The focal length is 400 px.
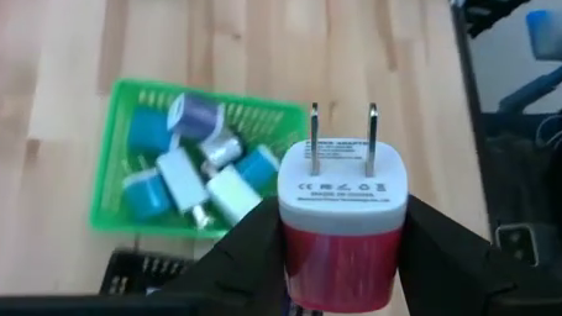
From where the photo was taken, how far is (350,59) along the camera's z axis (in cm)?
43.8

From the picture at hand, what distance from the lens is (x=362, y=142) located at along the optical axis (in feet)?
0.325

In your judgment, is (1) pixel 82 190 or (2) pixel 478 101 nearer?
(1) pixel 82 190

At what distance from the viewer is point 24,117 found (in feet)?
1.077

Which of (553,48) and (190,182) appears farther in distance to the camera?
(553,48)

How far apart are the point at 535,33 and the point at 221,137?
631 mm

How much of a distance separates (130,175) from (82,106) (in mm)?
74

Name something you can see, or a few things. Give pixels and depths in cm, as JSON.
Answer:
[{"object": "small charger block", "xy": [342, 217], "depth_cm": 8.1}, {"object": "green tray", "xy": [198, 162], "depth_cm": 33.5}]

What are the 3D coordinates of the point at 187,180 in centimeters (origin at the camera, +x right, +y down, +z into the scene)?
(-7.2, 1.7, 31.5)

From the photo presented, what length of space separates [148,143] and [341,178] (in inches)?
10.23

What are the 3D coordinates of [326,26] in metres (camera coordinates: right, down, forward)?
(0.052, -0.147, 0.440)

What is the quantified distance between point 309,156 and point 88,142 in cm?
29.1

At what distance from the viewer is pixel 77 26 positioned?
359 millimetres

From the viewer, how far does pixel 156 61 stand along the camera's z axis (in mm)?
372

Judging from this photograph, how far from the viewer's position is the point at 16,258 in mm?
303

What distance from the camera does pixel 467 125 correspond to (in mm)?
463

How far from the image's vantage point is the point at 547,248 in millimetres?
389
